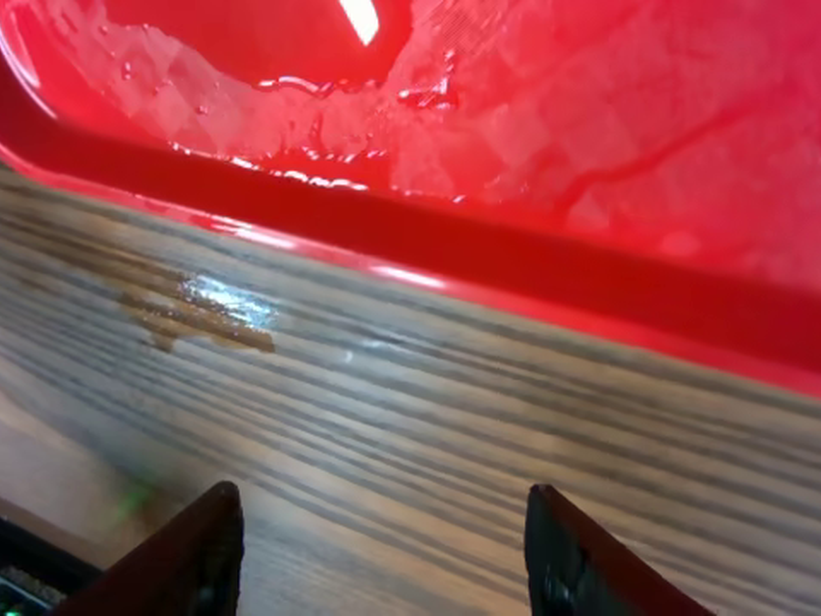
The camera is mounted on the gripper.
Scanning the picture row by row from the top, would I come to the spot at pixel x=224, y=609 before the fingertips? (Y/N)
N
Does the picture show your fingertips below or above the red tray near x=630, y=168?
below
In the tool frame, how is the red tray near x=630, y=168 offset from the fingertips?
5.2 centimeters right, then 4.9 centimeters up, then 4.6 centimeters forward
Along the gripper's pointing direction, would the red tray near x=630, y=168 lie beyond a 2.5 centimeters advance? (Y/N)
Y
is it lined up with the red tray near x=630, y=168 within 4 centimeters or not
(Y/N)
N
